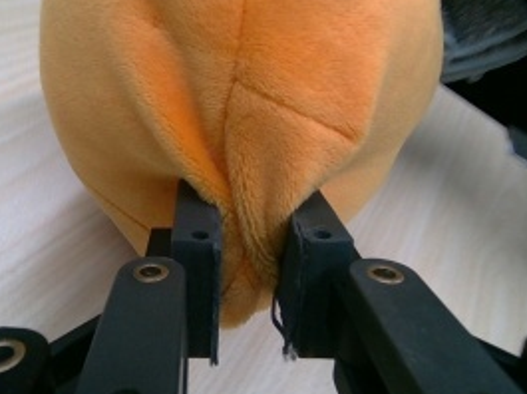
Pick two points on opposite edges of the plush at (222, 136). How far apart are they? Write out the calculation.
Real size ≈ 8.1 cm
Endpoints: (58, 136), (406, 136)
Size in pixels = 406 − 58 = 348 px
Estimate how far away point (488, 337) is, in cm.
19.8
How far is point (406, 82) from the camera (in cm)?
9.0
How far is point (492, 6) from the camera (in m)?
0.206
